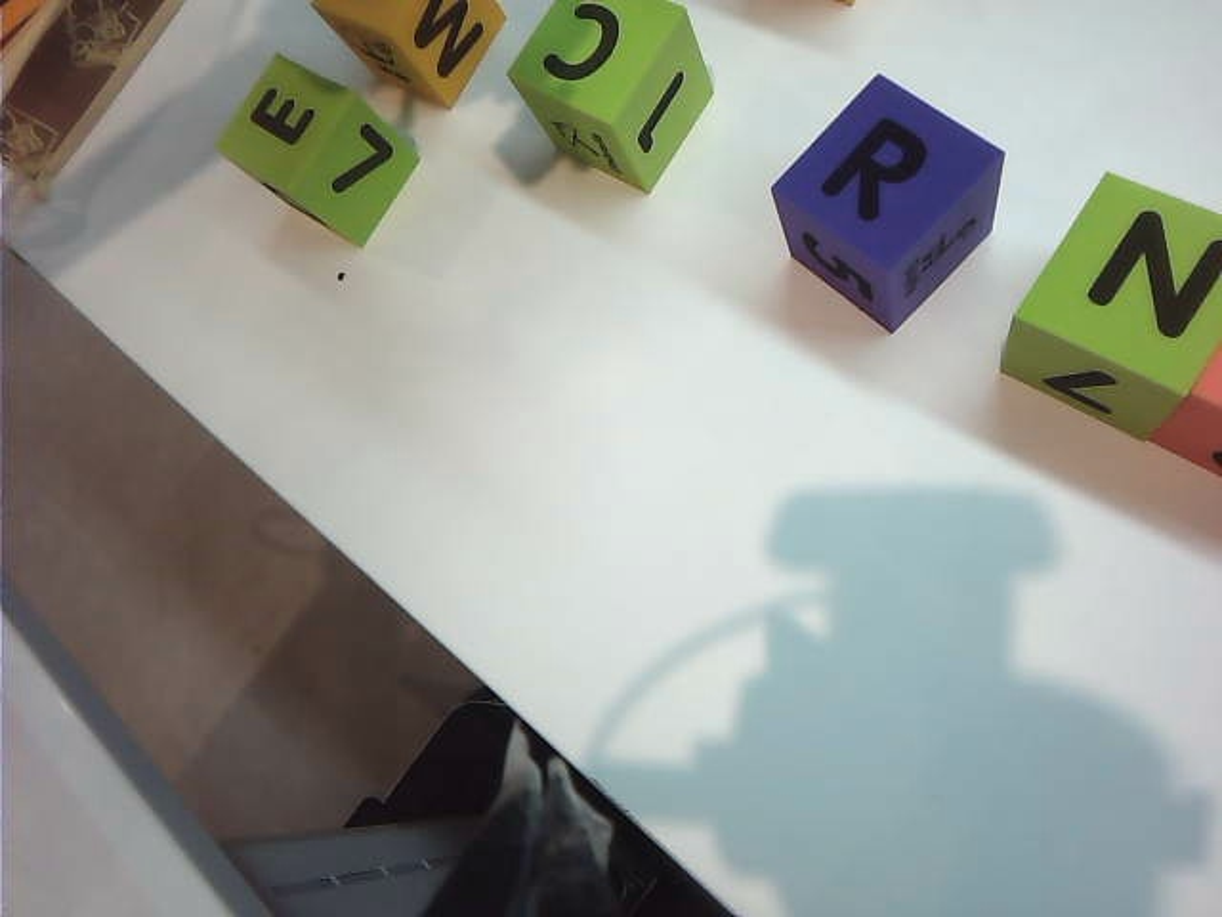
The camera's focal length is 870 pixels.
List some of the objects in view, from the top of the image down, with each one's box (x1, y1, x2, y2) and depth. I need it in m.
green letter block: [510, 0, 712, 191], 0.314 m
green letter block: [218, 55, 418, 245], 0.355 m
purple letter block: [773, 76, 1004, 331], 0.271 m
green letter block: [1002, 174, 1222, 439], 0.242 m

